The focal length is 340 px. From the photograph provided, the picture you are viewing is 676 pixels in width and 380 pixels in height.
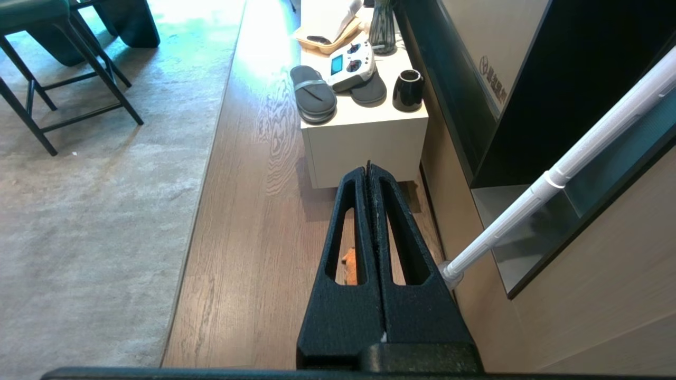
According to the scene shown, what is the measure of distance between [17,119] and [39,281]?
109.6 centimetres

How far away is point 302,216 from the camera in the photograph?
129.8cm

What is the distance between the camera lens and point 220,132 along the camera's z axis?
1610mm

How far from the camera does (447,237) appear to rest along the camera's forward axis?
1073 millimetres

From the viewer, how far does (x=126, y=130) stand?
1.658 meters

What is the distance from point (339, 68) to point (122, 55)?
68.67 inches

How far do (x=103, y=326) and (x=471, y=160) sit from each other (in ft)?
4.046

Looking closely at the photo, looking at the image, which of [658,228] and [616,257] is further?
[616,257]

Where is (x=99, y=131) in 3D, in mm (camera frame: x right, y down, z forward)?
(-1176, -284, 1664)

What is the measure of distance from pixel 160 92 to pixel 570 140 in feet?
6.170

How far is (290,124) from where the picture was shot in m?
1.624

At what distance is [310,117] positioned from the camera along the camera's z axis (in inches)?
39.67

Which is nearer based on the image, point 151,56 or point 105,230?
point 105,230

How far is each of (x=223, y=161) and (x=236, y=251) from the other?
462mm

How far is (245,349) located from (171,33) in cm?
211.0

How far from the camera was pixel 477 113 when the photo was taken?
81.4 centimetres

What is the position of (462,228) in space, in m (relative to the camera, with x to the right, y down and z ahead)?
(0.349, 0.109, 0.939)

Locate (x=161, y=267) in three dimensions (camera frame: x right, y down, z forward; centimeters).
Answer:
(-62.2, 27.7, 119.4)

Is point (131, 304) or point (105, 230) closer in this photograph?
point (131, 304)

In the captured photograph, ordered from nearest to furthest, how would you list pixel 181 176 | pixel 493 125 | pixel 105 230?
pixel 493 125 → pixel 105 230 → pixel 181 176

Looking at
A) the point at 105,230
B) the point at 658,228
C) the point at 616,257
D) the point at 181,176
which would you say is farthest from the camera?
the point at 181,176

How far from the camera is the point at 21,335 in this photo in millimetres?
1077

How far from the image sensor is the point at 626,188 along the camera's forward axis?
445mm
